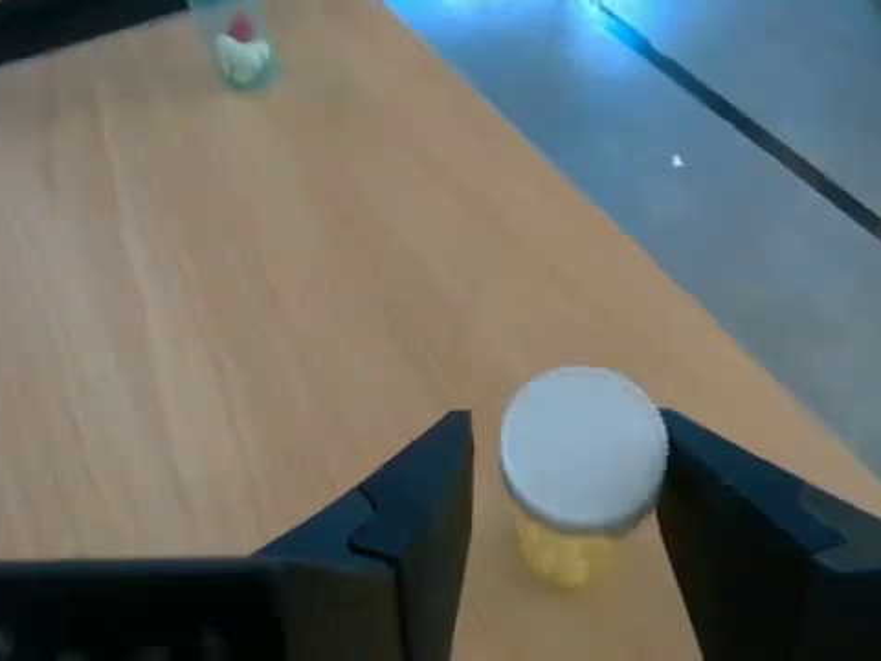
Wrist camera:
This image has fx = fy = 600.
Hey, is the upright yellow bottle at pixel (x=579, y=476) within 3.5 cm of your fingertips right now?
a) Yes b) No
a) Yes
